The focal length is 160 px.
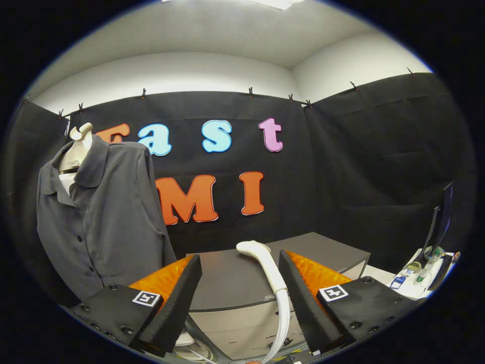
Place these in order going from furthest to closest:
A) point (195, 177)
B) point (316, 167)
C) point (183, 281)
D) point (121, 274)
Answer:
1. point (316, 167)
2. point (195, 177)
3. point (121, 274)
4. point (183, 281)

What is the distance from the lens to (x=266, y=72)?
160.4cm

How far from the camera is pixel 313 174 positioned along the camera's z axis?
4.278ft

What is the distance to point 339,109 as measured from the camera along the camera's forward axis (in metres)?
0.962

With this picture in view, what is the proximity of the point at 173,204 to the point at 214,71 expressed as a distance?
162.1 centimetres

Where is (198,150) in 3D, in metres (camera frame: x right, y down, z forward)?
(-0.281, -0.239, 1.007)

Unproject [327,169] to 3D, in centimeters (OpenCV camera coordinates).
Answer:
(68.5, -12.1, 117.9)

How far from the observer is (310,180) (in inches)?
51.07

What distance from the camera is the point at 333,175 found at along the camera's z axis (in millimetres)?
1138

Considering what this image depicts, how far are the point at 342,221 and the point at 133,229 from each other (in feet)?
4.248

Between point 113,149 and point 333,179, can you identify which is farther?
point 333,179

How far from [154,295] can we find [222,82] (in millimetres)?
1822

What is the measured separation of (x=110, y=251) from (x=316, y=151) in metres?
1.476

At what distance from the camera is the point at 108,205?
0.290 meters

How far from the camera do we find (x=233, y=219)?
1072 millimetres

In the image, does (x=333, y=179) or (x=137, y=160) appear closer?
(x=137, y=160)

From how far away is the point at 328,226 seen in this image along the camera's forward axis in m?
1.178

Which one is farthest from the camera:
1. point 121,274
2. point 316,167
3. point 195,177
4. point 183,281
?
point 316,167

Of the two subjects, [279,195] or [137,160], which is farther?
[279,195]

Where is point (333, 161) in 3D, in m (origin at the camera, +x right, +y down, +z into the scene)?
(0.709, -0.181, 1.115)

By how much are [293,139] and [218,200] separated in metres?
0.839

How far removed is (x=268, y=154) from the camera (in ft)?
3.940

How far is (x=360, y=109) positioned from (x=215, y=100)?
1077mm
